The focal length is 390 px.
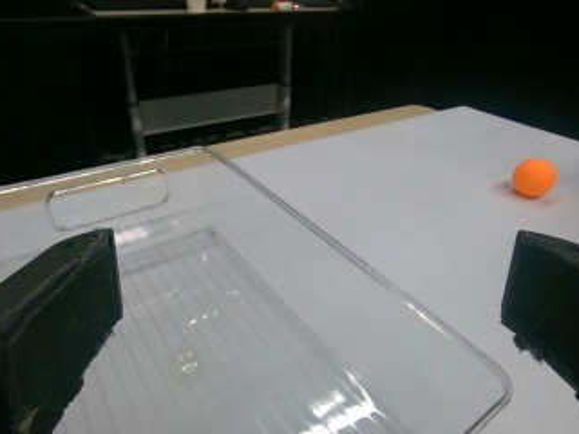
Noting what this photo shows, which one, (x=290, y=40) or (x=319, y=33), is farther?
(x=319, y=33)

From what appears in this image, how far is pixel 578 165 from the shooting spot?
51.0 centimetres

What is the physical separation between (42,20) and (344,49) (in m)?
1.661

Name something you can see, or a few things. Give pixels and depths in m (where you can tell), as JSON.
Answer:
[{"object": "ball", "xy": [532, 178], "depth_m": 0.413}, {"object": "clear tray", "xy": [256, 299]}]

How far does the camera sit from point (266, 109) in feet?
6.520

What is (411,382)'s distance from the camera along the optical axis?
0.233m

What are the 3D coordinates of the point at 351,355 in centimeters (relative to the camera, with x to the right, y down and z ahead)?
(3.9, 8.7, 24.7)

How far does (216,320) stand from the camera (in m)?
0.262

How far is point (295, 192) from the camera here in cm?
41.9

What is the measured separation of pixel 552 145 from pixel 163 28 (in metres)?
0.937

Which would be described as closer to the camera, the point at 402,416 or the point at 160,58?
the point at 402,416

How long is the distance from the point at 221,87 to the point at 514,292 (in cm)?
188.4

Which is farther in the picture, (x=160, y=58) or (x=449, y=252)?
(x=160, y=58)

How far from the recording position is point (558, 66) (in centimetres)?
67.2

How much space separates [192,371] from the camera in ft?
0.749

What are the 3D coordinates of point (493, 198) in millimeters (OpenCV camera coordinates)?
(219, -20, 430)

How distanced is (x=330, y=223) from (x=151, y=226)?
0.164 meters

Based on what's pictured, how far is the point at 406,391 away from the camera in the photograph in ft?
0.746
